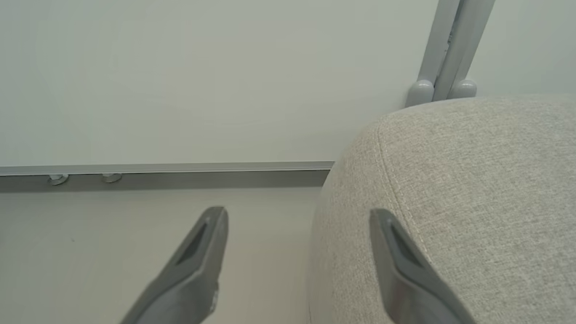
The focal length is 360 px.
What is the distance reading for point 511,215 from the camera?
19.0 cm

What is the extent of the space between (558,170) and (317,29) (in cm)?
37.9

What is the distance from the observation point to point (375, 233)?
0.328 ft

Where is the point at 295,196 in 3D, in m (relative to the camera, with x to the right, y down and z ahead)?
(0.015, 0.069, 0.694)

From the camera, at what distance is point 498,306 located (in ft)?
0.515

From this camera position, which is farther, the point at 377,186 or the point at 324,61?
the point at 324,61

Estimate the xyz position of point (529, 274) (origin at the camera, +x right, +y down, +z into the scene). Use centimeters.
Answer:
(11.4, 5.3, 16.3)

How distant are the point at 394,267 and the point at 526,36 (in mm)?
598

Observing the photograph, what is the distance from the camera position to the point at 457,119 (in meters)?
0.272

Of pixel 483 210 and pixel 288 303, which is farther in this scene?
pixel 288 303

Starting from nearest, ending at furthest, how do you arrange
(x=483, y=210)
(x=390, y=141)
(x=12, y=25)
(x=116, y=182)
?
(x=483, y=210)
(x=390, y=141)
(x=12, y=25)
(x=116, y=182)

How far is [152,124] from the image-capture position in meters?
0.592

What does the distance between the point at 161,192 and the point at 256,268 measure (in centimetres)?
26.3

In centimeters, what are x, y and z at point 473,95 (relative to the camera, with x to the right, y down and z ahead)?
(30.0, -10.8, 58.2)

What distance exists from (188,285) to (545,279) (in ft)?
0.544

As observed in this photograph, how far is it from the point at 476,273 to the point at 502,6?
18.88 inches

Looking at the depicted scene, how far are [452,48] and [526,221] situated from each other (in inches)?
16.84

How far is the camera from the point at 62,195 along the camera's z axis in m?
0.684

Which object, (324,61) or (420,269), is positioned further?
(324,61)

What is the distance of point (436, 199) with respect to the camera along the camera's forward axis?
0.215 metres

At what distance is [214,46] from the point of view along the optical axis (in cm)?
52.0

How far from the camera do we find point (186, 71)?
1.769 feet

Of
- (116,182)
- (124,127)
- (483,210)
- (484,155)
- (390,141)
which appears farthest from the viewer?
(116,182)
